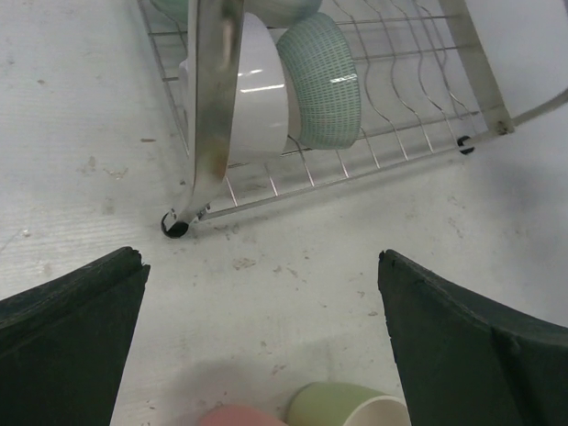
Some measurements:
(1) Could you estimate how far the green mug is from the gripper's fingertips in each direction? Please give signed x, y, z in cm, where the axes are x right, y down, z forward.
Solution: (4.8, 12.8, 14.7)
